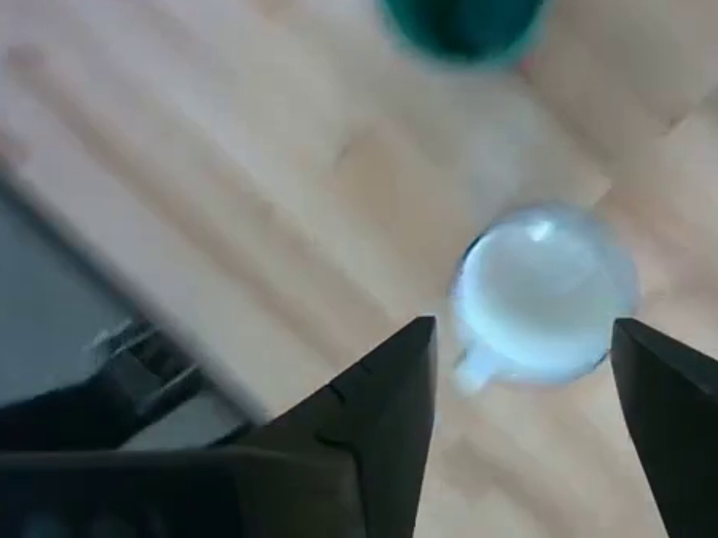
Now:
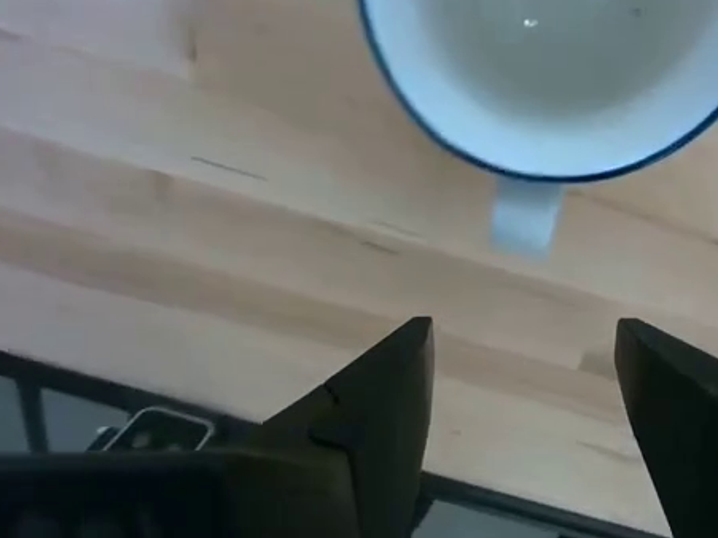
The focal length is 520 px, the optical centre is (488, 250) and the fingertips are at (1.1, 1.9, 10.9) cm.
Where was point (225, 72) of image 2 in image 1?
[355, 173]
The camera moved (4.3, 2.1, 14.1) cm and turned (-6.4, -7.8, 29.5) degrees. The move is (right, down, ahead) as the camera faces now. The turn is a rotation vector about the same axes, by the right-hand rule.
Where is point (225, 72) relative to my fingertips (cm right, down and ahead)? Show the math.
In image 1: (355, 173)
Lens distortion: small
With the camera's turn undone = (355, 173) rotated by (6.4, 7.8, -29.5) degrees = (389, 176)
Disparity in x = 389 - 225 = 164 px
Pixels from centre = 389 - 488 = -99 px
Depth = (focal length · move right - pixels from centre · move ahead) / disparity = (520 · 4.3 - (-99) · 14.1) / 164 = (2236 - (-1395.9)) / 164 = 3631.9 / 164 = 22.1 cm
Right of the camera ≈ -11.3 cm
Down from the camera ≈ -7.7 cm
From the fingertips = (right, down, depth) - fingertips = (-11.3, -7.7, 22.1) - (1.1, 1.9, 10.9) = (-12.4, -9.6, 11.2) cm
Is that point where the fingertips would close? no
